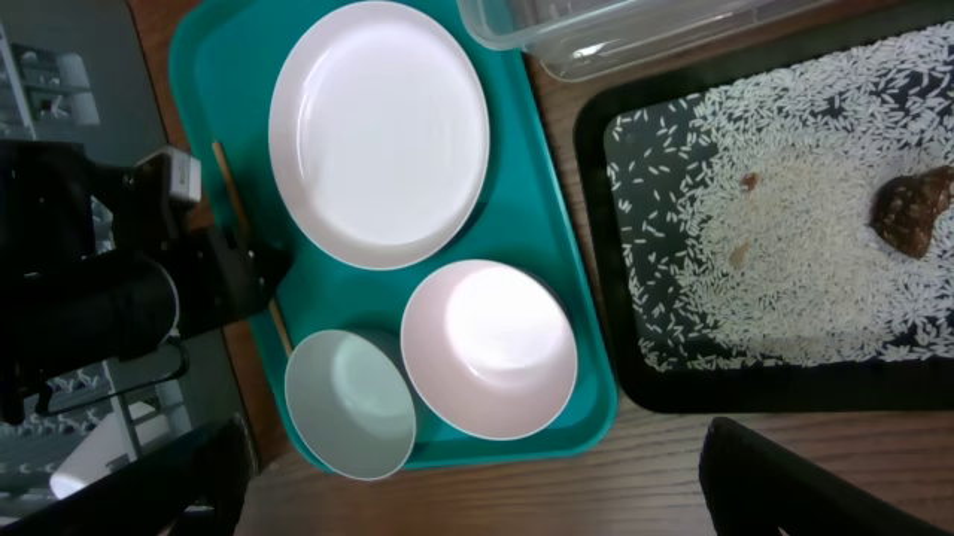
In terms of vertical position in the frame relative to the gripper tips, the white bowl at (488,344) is further up.
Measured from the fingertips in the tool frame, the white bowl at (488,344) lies 10 mm right, 126 mm down and 224 mm forward.
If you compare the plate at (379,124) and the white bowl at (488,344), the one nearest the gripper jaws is the white bowl.
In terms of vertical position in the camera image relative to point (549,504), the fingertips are further up.
